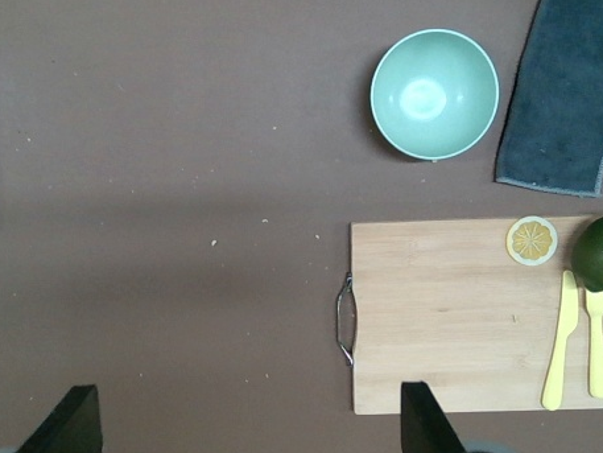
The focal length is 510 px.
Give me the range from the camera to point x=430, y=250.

approximately 59.4 centimetres

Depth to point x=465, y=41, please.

approximately 52.4 centimetres

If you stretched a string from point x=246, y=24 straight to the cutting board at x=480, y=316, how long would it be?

approximately 43.0 centimetres

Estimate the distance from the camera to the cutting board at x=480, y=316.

approximately 60.8 centimetres

